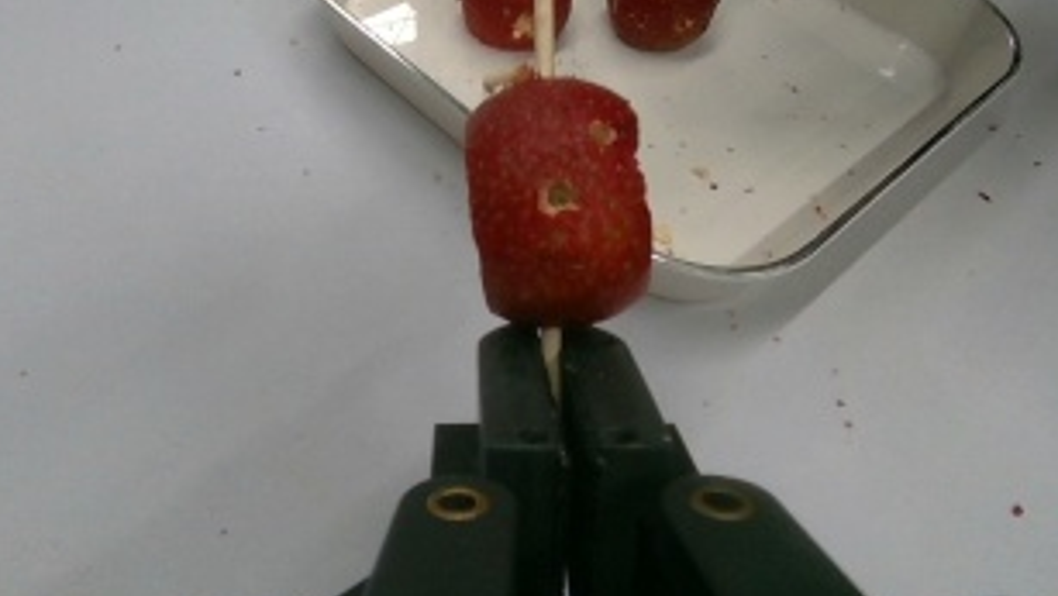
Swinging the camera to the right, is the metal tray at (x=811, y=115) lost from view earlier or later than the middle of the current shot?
later
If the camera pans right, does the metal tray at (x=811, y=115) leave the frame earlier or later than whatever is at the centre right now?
later
